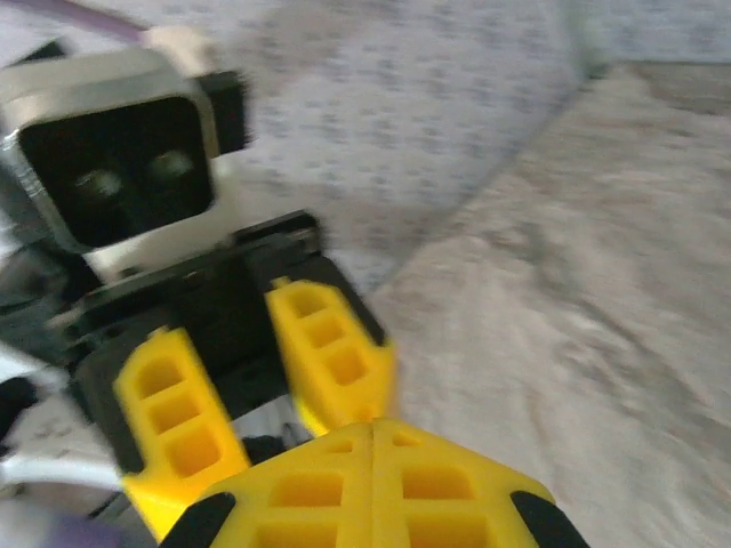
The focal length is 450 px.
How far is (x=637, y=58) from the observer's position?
2.278ft

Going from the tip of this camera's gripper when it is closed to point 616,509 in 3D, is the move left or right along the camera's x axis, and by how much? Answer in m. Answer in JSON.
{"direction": "right", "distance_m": 0.205}

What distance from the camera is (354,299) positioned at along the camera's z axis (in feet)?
0.46

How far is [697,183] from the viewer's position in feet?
1.65

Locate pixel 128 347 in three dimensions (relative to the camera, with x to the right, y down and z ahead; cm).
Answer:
(-6.7, 2.0, 12.4)

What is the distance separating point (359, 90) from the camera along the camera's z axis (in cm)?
65.9

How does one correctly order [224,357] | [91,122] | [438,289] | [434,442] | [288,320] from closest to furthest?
[434,442] < [91,122] < [288,320] < [224,357] < [438,289]

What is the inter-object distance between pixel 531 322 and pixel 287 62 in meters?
0.47

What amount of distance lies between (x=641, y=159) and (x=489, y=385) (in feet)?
1.17

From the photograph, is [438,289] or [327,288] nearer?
[327,288]

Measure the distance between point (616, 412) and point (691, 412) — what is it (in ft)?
0.19

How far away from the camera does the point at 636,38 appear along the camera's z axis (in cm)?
66.8

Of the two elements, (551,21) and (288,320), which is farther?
(551,21)

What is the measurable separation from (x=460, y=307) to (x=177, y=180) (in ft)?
1.70

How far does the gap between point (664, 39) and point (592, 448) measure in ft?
1.94

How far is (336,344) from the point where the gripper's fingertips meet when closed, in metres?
0.04

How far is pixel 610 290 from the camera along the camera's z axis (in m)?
0.49

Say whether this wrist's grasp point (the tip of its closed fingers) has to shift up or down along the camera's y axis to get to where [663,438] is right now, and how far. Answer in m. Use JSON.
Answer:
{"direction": "down", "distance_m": 0.105}

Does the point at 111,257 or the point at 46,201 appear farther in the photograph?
the point at 111,257

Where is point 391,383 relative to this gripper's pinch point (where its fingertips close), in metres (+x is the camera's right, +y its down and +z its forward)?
(0.006, -0.005, 0.030)

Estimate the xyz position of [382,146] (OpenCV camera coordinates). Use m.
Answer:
(0.024, -0.203, 0.709)

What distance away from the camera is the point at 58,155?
10.4 centimetres

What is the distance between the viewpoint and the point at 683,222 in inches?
19.06

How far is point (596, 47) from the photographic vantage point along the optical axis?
74.3cm

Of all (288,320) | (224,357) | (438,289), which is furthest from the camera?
(438,289)

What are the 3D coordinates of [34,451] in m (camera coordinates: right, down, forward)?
(-0.290, 0.155, 0.385)

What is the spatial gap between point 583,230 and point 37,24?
0.67 metres
